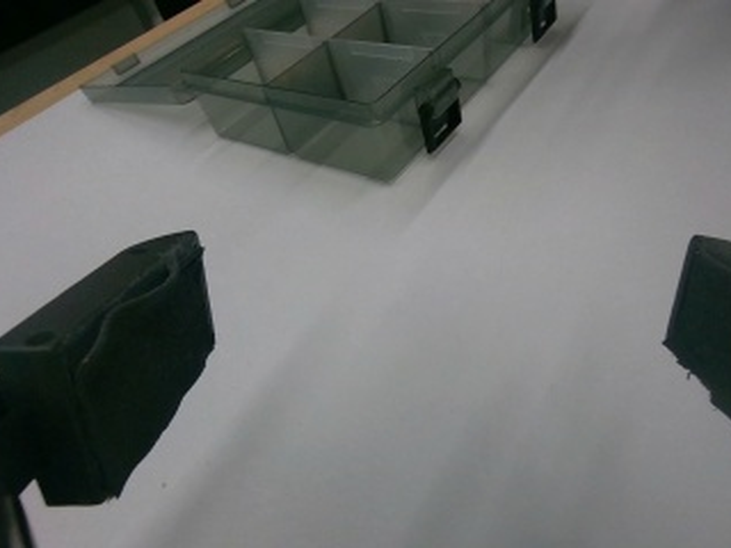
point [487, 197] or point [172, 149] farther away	point [172, 149]
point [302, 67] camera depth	0.245 m
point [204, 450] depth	0.161 m
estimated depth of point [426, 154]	0.241 m
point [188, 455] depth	0.161 m
